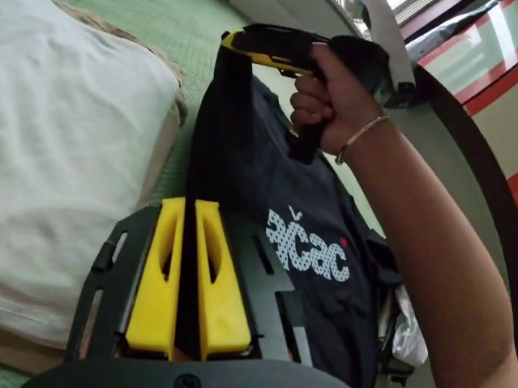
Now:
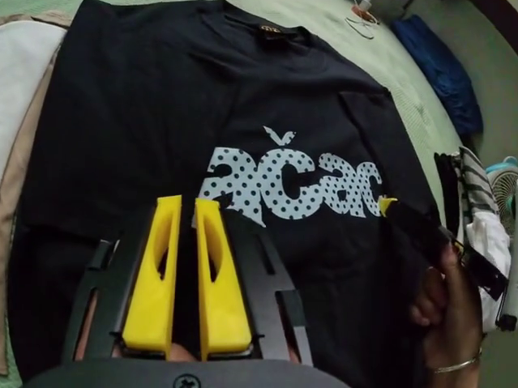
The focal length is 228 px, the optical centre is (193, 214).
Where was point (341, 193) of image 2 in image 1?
[320, 261]
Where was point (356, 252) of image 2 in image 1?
[325, 299]
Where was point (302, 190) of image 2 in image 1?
[303, 253]
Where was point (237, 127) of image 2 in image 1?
[274, 206]
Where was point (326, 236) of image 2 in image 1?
[311, 288]
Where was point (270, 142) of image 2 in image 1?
[291, 216]
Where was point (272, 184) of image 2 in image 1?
[291, 244]
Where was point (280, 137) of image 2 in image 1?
[295, 215]
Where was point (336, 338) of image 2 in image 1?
[314, 354]
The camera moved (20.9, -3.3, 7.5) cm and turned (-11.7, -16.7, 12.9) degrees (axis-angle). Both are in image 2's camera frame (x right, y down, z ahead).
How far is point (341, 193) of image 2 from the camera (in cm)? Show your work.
In image 1: (320, 261)
Lens distortion: too large to triangulate
Depth ≈ 31.5 cm
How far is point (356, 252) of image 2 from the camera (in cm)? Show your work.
In image 1: (325, 299)
Lens distortion: too large to triangulate
Depth ≈ 29.7 cm
